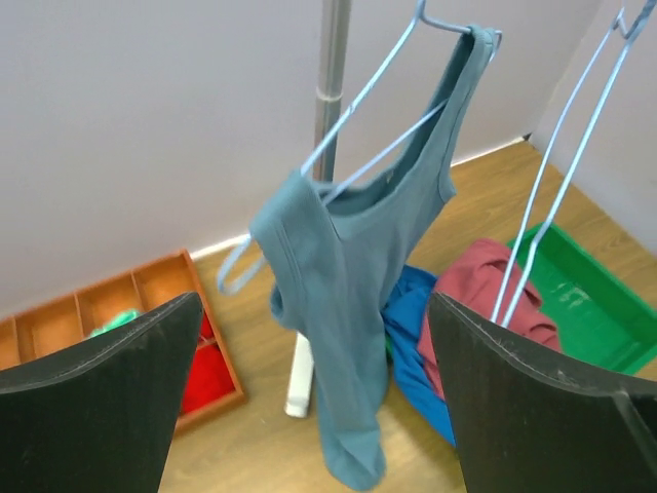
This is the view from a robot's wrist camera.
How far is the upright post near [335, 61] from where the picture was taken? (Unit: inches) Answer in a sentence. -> The range from the camera to the upright post near [335, 61] is 12.2 in.
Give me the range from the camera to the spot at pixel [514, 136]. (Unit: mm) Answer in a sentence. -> The estimated depth of the spot at pixel [514, 136] from the camera is 876 mm.
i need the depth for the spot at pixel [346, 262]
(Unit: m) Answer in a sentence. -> In camera coordinates, the spot at pixel [346, 262] has a depth of 0.355 m.
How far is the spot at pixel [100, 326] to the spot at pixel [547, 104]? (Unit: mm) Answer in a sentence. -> The Euclidean distance from the spot at pixel [100, 326] to the spot at pixel [547, 104] measures 946 mm.
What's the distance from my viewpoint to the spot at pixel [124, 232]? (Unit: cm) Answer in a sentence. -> From the lens, the spot at pixel [124, 232] is about 59.2 cm away.
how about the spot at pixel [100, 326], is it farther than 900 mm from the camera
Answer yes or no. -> No
